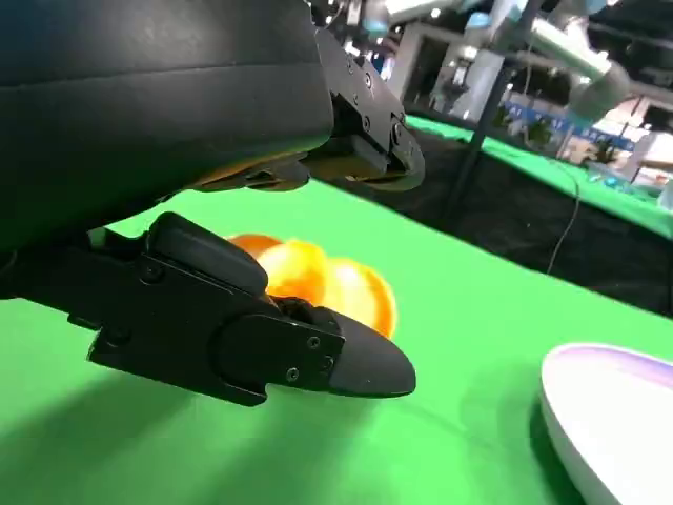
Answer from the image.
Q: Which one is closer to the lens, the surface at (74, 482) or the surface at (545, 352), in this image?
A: the surface at (74, 482)
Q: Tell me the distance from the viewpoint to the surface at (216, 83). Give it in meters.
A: 0.066 metres
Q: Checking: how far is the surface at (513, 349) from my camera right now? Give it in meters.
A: 0.273 metres
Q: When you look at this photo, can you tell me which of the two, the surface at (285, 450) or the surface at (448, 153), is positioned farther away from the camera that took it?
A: the surface at (448, 153)
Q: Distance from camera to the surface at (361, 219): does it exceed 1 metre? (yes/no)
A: no
